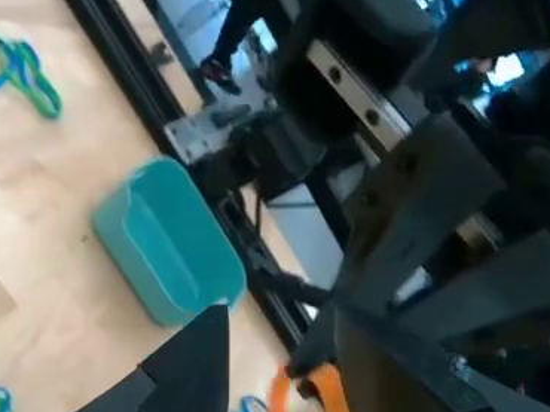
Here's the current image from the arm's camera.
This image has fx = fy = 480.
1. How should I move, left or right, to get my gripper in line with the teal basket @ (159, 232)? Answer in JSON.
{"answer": "left"}
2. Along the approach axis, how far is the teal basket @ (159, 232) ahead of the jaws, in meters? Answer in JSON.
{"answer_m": 0.38}
